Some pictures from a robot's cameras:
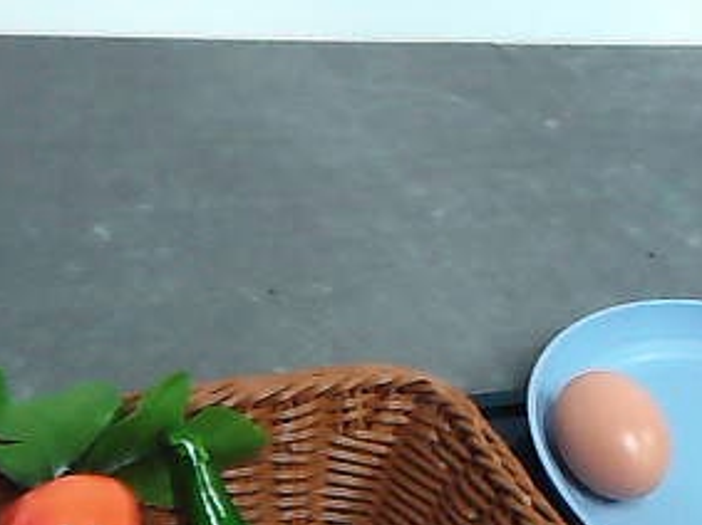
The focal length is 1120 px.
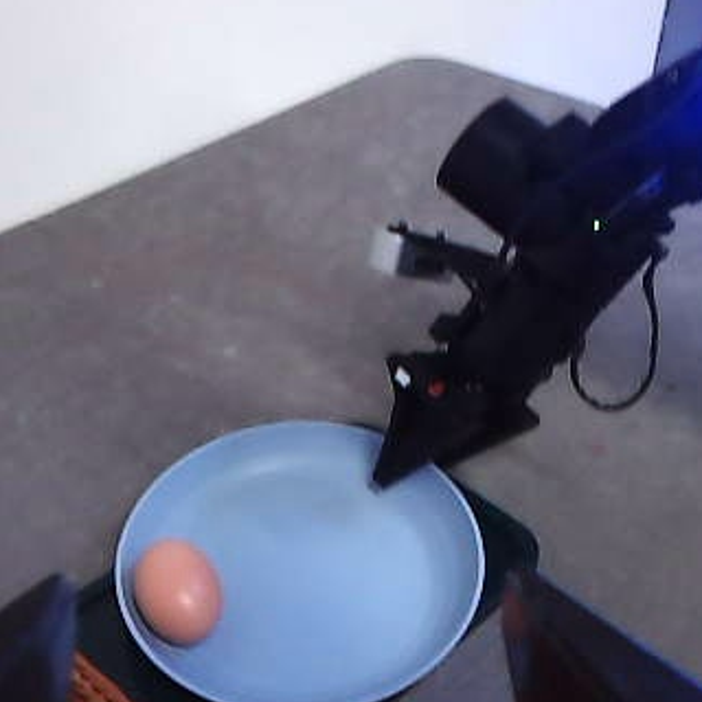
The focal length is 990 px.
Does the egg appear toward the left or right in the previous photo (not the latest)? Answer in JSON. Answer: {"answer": "right"}
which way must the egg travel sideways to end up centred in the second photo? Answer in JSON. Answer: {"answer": "right"}
